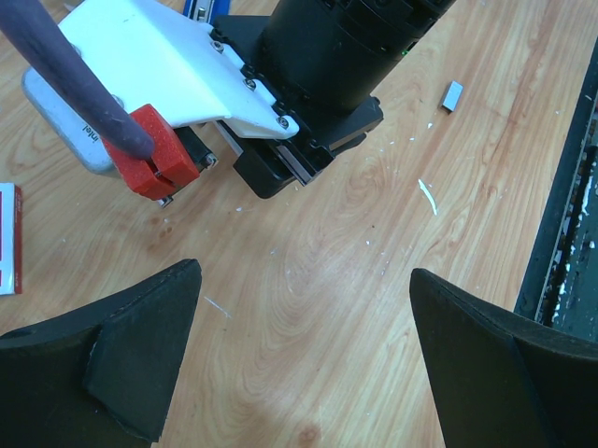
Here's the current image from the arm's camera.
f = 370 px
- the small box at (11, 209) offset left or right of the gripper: Left by 17.9 centimetres.
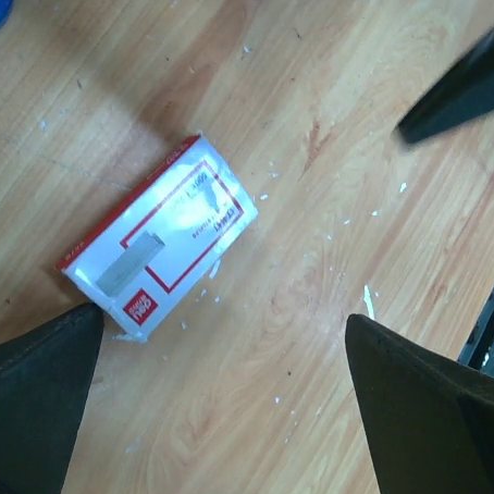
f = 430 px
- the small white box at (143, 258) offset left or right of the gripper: Left by 2.7 centimetres.
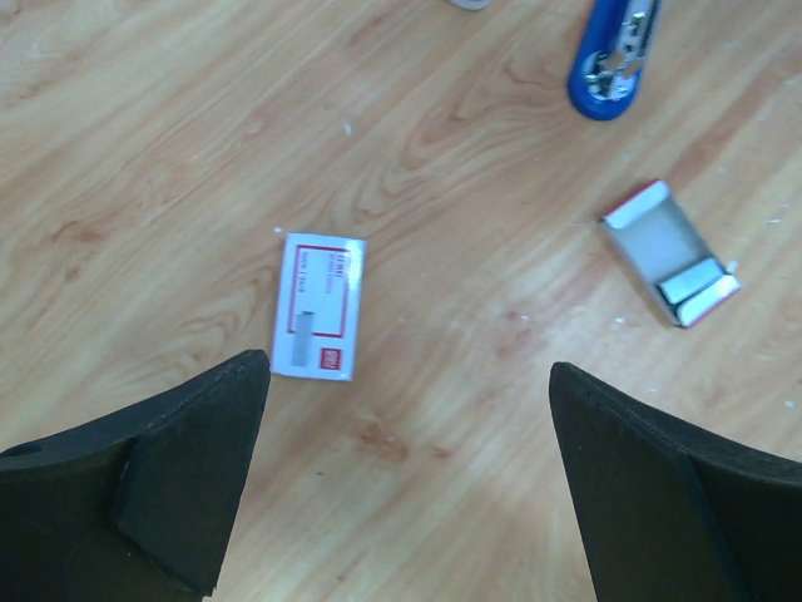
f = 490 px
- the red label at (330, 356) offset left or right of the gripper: Left by 3.8 centimetres.
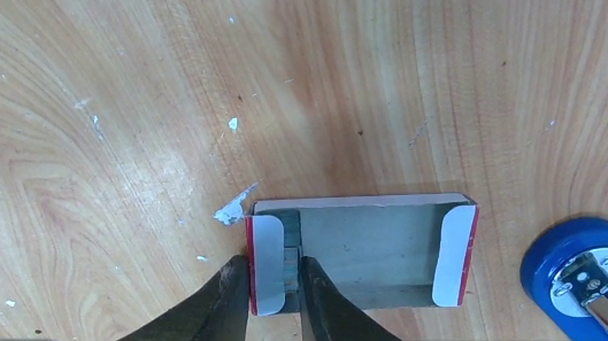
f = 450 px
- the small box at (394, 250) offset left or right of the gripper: Right by 4.0 centimetres.
